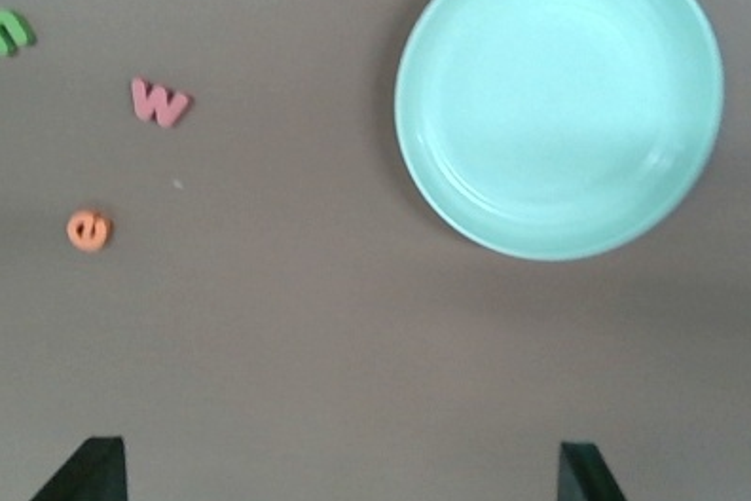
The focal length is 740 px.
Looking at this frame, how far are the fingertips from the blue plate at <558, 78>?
0.34 meters

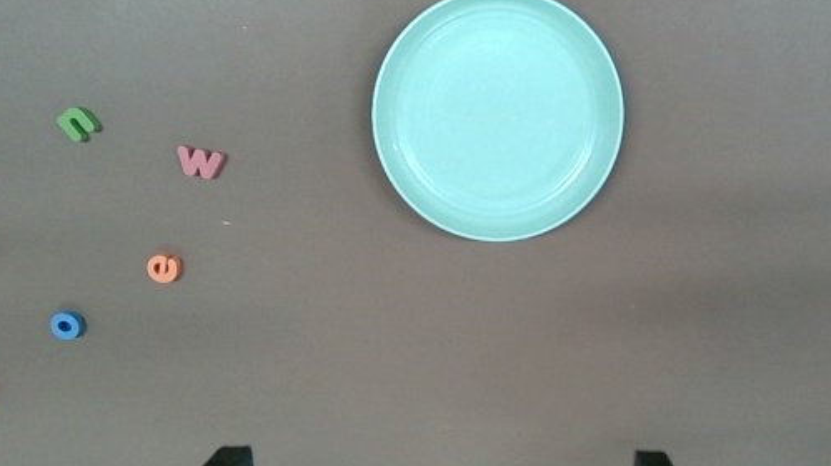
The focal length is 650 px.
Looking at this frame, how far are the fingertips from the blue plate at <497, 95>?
0.40 meters

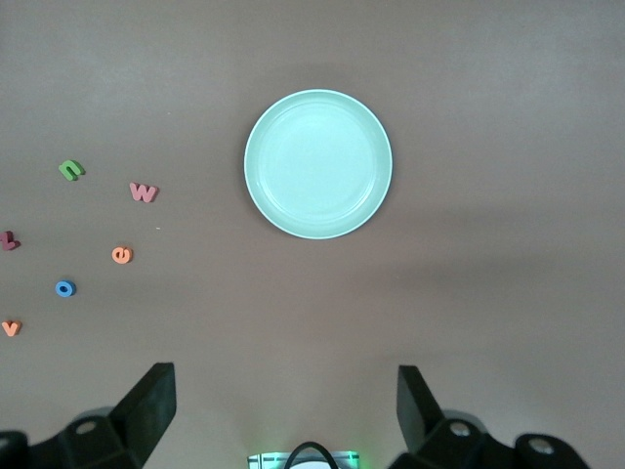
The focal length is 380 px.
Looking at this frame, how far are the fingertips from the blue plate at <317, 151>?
0.40 meters

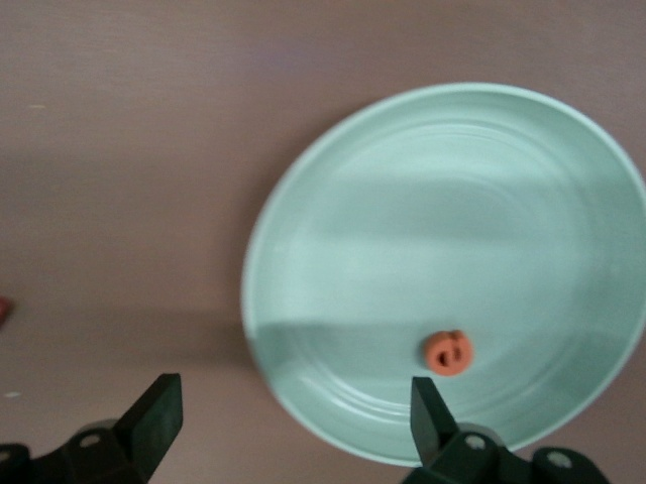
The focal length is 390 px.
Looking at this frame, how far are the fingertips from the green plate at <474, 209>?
0.12 meters

